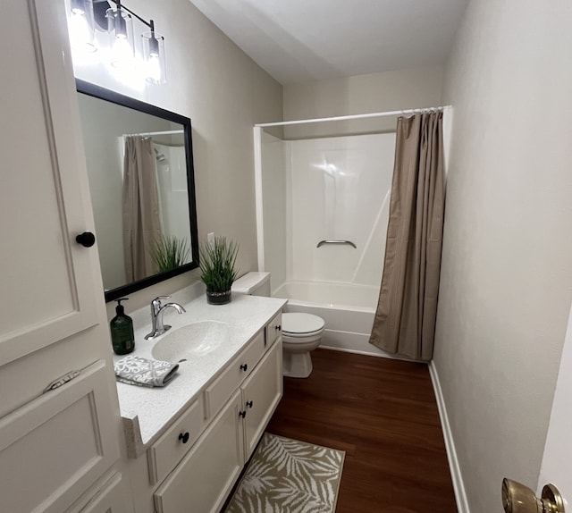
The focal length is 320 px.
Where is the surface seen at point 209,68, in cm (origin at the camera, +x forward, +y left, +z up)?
(199, 48, 118)

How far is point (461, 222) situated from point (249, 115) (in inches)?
69.6

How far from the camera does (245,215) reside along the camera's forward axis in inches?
101

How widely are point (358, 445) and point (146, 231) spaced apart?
1.63 metres

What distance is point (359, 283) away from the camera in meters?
3.40

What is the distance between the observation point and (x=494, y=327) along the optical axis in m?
1.10

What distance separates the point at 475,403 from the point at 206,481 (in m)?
1.12

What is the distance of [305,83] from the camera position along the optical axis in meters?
3.10

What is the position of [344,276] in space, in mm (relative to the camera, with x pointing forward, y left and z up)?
(3443, -635, -218)

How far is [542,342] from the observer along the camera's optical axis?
0.76m

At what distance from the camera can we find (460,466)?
4.90 ft

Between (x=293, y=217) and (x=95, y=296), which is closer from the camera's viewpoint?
(x=95, y=296)

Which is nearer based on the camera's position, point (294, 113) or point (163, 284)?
point (163, 284)

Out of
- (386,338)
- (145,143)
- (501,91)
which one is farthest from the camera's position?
(386,338)

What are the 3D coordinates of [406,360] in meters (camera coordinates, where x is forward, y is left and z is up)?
(2.66, -1.01, -0.87)

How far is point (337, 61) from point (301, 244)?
5.77 feet

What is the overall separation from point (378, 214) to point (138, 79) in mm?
2398

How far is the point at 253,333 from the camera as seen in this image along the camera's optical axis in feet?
4.95

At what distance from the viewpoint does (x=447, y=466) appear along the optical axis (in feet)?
5.37

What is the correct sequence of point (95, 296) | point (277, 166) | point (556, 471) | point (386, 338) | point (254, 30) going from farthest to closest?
point (277, 166) > point (386, 338) > point (254, 30) > point (95, 296) > point (556, 471)

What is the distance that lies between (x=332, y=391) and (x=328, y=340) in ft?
2.11

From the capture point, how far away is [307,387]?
2.31 m

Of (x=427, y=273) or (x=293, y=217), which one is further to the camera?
(x=293, y=217)
